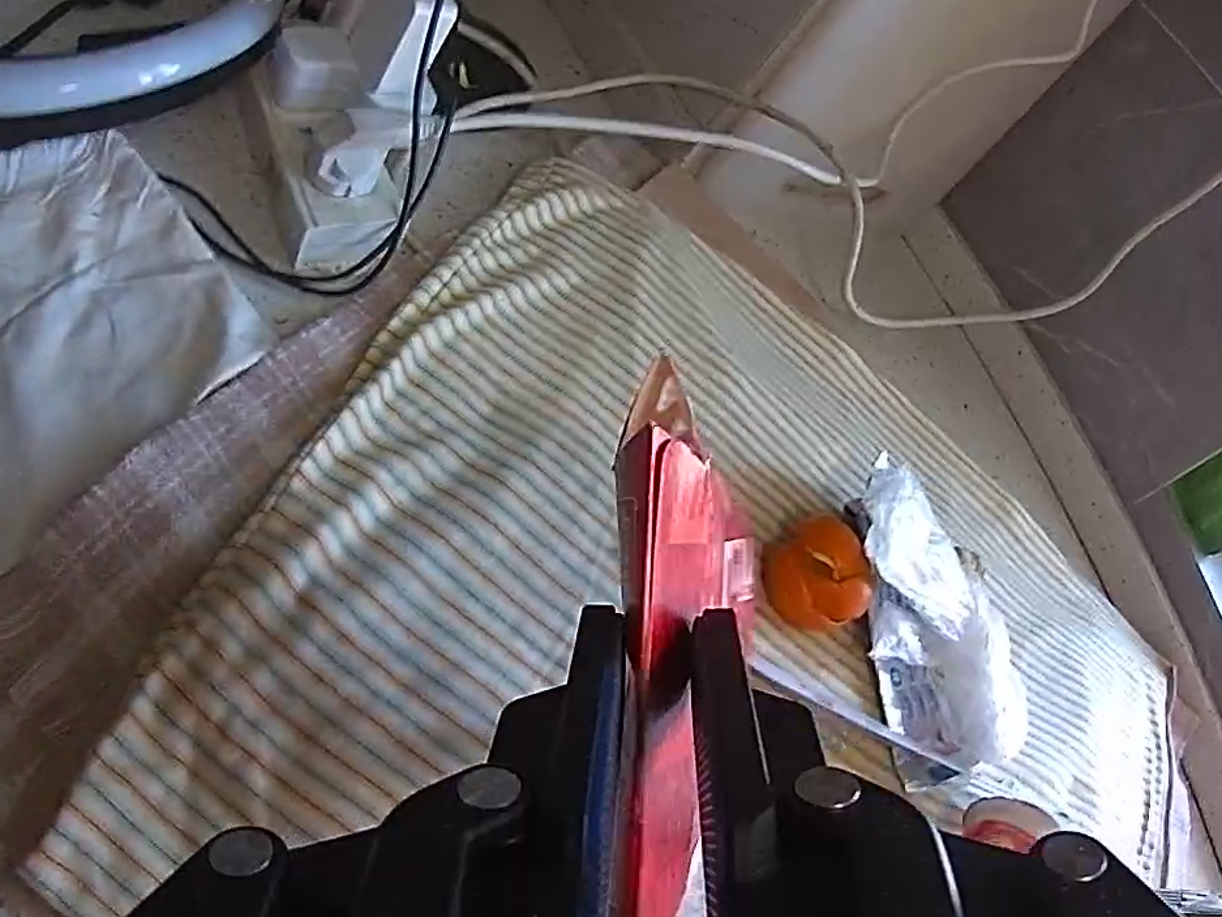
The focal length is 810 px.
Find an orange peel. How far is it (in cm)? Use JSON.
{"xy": [820, 585], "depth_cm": 36.1}
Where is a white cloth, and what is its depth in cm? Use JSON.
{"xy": [25, 337], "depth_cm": 24.7}
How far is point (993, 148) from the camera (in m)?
0.652
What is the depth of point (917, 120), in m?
0.555
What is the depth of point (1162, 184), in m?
0.537
